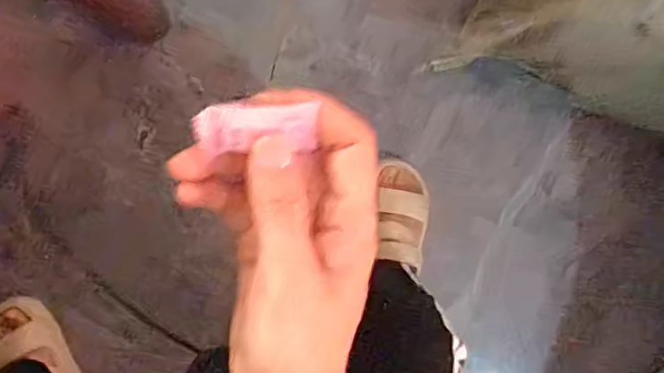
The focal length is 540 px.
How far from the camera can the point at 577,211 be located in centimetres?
83.3

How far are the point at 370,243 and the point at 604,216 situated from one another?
0.676 m

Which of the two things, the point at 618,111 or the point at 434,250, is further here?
the point at 434,250

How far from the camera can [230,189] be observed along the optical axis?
0.738 feet

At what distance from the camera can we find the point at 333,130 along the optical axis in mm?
214

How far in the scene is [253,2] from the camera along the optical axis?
0.852m

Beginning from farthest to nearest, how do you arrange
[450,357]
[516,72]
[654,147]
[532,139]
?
[532,139] > [516,72] > [654,147] > [450,357]

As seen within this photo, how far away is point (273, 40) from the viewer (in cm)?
85.6

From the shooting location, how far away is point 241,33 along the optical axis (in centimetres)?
86.3

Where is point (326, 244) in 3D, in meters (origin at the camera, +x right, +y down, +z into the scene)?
(-0.002, 0.023, 0.216)

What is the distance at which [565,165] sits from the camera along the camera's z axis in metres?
0.859

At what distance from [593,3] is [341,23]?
1.171ft

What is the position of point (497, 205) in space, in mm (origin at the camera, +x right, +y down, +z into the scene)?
(260, 29, 856)

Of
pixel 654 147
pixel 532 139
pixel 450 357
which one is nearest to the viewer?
pixel 450 357

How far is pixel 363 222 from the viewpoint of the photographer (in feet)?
0.722

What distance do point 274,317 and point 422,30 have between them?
28.30 inches

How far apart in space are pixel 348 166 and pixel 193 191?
0.202 ft

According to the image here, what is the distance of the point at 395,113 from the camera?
2.763ft

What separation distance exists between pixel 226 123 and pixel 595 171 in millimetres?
747

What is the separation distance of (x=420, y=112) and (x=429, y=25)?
0.438 feet

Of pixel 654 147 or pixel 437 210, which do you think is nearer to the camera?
pixel 654 147

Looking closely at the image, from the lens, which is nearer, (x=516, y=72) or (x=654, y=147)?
(x=654, y=147)

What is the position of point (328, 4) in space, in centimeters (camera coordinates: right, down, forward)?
(-0.5, -27.6, 82.4)
